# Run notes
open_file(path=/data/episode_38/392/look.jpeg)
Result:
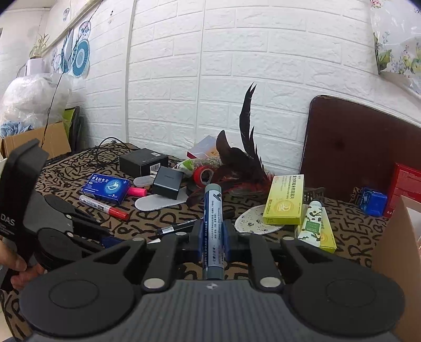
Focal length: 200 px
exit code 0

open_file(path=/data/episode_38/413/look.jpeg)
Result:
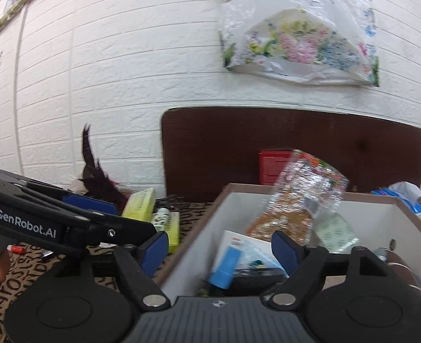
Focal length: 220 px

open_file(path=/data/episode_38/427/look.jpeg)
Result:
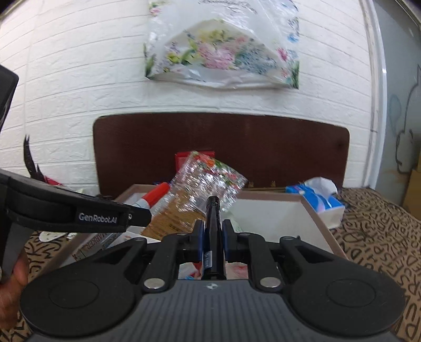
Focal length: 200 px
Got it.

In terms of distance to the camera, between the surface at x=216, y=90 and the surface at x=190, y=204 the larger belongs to the surface at x=216, y=90.
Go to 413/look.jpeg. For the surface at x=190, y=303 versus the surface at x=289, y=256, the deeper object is the surface at x=289, y=256.
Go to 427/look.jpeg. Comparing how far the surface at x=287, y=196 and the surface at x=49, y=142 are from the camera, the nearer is the surface at x=287, y=196.
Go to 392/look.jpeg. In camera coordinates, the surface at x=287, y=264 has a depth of 74 millimetres.
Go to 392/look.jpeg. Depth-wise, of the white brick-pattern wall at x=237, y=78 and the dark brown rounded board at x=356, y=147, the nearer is the dark brown rounded board.
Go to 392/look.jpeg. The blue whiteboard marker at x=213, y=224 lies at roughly 129 millimetres from the camera.
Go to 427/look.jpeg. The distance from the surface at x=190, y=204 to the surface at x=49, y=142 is 552 millimetres.
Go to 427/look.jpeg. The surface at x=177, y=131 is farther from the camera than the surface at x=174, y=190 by 209 millimetres.
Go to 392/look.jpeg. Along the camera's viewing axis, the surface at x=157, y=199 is 385 millimetres out.
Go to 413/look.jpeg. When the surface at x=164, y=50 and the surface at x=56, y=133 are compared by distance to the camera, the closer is the surface at x=164, y=50.
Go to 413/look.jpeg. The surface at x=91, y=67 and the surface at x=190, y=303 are 696 millimetres apart.
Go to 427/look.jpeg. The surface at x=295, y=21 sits 417 millimetres from the camera.
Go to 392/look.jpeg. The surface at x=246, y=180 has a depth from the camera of 372 millimetres.
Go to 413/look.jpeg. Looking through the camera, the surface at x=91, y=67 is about 540 millimetres away.
